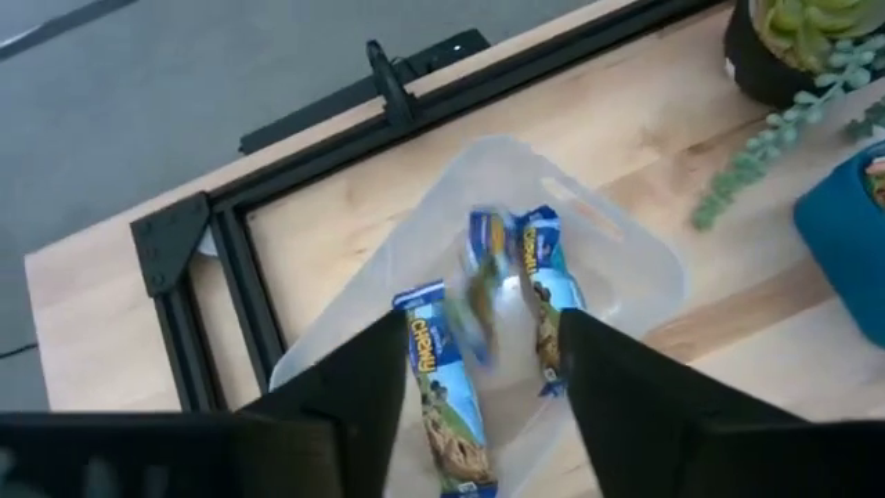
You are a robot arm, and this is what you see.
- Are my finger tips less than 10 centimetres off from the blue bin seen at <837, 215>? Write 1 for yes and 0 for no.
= 0
